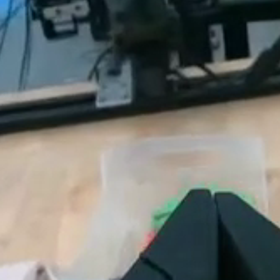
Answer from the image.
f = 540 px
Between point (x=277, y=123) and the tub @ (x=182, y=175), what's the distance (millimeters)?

232 mm

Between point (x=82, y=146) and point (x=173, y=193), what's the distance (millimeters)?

231 mm

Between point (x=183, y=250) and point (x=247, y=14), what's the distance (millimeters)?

1013 mm

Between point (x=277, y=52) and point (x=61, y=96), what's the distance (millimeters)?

318 mm

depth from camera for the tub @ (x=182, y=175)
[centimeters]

47.4 cm

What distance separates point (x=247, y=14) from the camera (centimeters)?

103.7 cm

